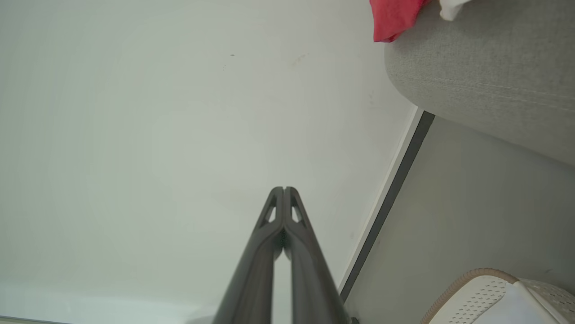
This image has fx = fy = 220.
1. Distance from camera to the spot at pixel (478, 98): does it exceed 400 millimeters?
no
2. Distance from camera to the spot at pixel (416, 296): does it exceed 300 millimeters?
yes
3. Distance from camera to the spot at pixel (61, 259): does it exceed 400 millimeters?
yes
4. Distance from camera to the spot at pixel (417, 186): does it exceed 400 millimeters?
yes
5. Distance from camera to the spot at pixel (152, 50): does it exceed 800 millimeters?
no
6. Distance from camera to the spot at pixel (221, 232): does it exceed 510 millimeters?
yes
